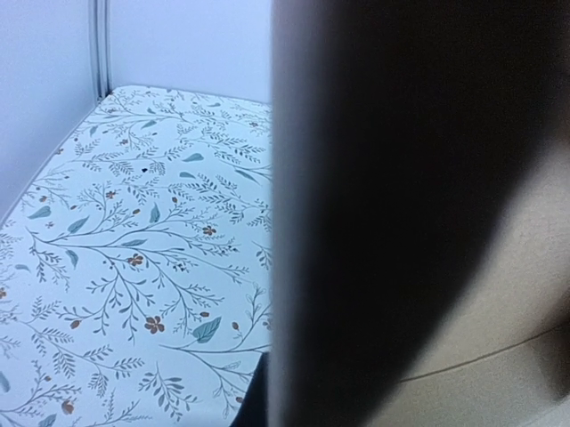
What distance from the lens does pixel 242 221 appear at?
0.362m

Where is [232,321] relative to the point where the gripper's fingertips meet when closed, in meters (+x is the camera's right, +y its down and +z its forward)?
(-0.048, 0.054, 0.180)

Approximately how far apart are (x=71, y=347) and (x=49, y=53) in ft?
1.402

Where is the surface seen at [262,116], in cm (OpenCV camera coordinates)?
(-3.7, -17.2, 54.3)

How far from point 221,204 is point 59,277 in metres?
0.212

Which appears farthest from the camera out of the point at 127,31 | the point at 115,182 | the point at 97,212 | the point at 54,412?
the point at 127,31

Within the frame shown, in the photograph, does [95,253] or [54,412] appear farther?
[95,253]

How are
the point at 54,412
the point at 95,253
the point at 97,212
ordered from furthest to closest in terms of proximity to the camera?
the point at 97,212, the point at 95,253, the point at 54,412

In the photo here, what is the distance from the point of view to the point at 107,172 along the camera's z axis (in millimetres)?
365

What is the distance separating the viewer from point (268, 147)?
0.478 m

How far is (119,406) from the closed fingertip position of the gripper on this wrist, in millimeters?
201

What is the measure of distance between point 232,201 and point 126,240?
139 mm

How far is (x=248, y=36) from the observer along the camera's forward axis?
0.485 metres

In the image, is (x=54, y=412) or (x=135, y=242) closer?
(x=54, y=412)

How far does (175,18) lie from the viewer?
45.3cm

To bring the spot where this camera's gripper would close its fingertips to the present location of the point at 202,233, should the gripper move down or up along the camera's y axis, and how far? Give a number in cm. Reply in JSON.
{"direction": "up", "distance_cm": 2.5}

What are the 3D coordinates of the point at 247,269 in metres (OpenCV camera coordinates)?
(-0.037, 0.064, 0.318)

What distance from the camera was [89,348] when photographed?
0.216 m

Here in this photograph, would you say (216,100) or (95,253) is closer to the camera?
(95,253)

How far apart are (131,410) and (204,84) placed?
55.0 centimetres

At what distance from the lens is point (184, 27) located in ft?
1.530

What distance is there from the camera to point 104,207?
0.326 m

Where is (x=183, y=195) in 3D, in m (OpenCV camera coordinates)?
(-0.124, -0.018, 0.370)

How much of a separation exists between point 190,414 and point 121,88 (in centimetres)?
57.9

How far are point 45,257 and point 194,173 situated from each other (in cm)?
22.2

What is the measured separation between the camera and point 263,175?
16.86 inches

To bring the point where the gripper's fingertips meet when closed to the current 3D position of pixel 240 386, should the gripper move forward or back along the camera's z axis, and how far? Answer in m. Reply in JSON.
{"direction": "back", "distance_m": 0.022}
